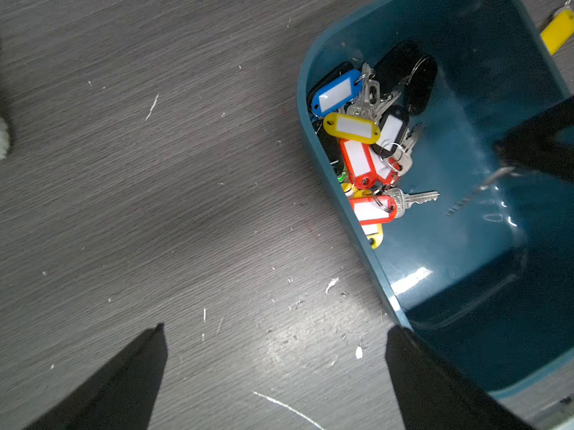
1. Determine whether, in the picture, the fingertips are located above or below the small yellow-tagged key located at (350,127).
below
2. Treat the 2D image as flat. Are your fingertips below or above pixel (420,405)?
above
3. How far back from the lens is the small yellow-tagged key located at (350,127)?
approx. 20 centimetres
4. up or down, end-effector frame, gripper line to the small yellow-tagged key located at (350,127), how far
up: 5 centimetres
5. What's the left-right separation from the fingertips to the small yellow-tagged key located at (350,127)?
right: 7 centimetres
